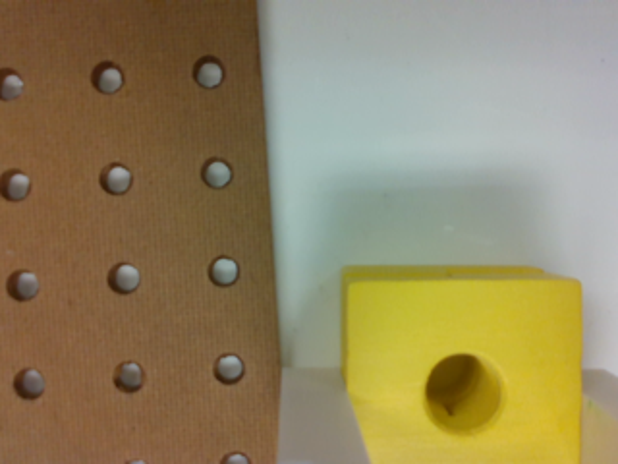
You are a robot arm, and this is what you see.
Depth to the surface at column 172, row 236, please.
15.1 centimeters
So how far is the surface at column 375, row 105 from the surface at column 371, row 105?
0.1 centimeters
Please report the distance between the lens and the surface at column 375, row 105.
15.4 centimeters
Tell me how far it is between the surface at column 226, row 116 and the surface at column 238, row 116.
0.3 centimeters
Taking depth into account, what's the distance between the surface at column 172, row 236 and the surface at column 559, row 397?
9.7 centimeters
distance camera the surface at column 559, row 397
12.5 centimeters
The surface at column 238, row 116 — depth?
15.1 centimeters
